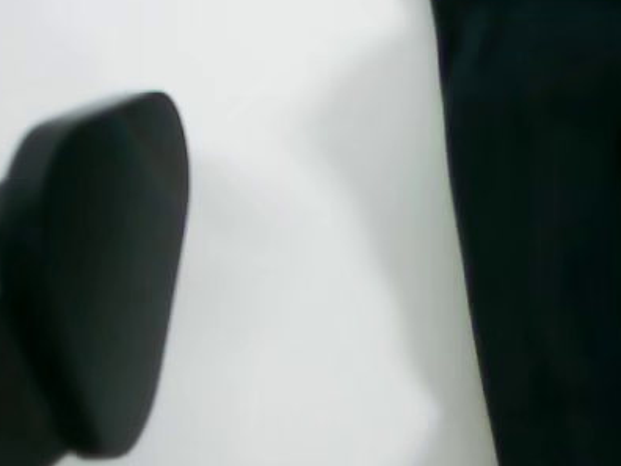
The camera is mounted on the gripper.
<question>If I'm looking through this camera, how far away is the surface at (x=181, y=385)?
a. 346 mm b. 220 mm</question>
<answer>b</answer>
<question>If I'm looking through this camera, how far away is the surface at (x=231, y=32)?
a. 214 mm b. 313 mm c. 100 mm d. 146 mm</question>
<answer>a</answer>
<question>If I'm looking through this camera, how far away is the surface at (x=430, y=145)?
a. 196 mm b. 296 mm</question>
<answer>a</answer>
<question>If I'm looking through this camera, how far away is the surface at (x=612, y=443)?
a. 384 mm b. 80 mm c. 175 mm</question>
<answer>c</answer>
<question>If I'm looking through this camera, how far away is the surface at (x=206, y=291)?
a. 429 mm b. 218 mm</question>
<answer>b</answer>
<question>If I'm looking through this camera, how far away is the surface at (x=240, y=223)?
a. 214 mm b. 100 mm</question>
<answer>a</answer>
